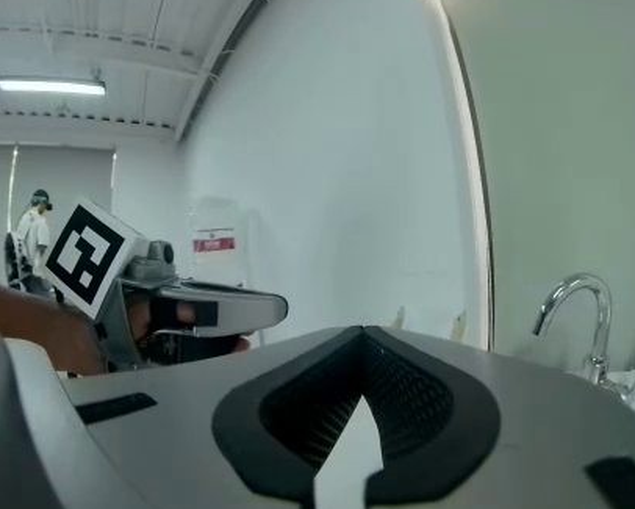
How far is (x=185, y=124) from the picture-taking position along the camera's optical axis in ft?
9.76

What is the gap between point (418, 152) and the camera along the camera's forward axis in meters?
0.46

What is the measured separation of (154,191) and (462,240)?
4.03m

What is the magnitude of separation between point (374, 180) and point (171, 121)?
403.2cm

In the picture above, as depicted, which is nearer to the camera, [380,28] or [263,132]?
[380,28]

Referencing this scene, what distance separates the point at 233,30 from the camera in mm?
1396

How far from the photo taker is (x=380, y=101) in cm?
52.5

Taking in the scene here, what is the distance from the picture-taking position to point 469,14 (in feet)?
1.21

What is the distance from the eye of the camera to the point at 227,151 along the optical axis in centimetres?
155.6

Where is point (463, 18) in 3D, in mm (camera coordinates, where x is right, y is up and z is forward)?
(402, 686, 387)

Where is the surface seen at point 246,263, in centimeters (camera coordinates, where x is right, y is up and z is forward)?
(-37.7, -5.4, 127.9)

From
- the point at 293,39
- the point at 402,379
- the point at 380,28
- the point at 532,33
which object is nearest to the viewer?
the point at 402,379

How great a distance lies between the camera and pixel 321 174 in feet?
2.46

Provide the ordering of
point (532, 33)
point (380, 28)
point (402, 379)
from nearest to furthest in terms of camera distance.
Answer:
point (402, 379), point (532, 33), point (380, 28)

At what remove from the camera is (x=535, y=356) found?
1.371 feet

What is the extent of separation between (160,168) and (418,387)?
13.985ft

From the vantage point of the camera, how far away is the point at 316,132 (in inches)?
29.62

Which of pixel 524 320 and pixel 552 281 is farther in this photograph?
pixel 524 320

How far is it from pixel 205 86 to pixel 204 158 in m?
0.90

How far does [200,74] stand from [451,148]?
8.512 ft

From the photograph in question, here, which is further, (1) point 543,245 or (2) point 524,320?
(2) point 524,320

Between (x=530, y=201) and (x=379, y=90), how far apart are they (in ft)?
1.60

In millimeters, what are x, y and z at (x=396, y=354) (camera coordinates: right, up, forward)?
(27, -37, 82)
